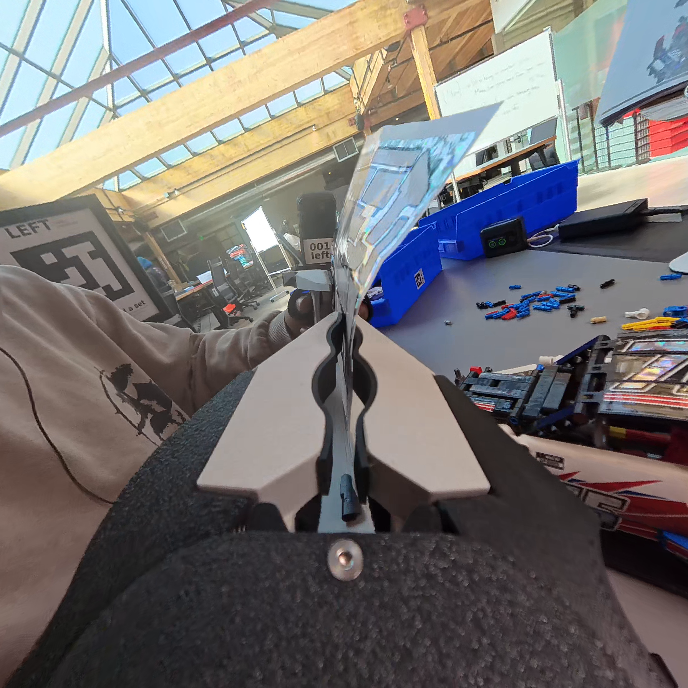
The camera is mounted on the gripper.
[request] Estimate how far from the lens the point at [152, 625] is. Give it in mm.
[reply] 43 mm.
[request] Tell me the distance between the point at [606, 482] and the point at [156, 34]. Give it in mm.
[reply] 7316 mm.
[request] Compare the point at [61, 164] with the point at [622, 527]: which one is closer to the camera?
[reply] The point at [622, 527].
[request] how far away is the point at [282, 7] from the point at [622, 527]
Give it in mm.
[reply] 7424 mm.
[request] how much deeper in the frame is the point at [156, 34] than the point at [606, 482]
Give it in mm.
[reply] 4628 mm.
[request] Report the depth value at the point at [282, 7]. Give it in mm.
[reply] 4983 mm.
[request] depth of the point at [679, 581]
Give it in mm.
[reply] 126 mm.
[request] Let me check the distance from the point at [61, 164] to the point at [152, 625]. Give it in mm.
[reply] 6597 mm.
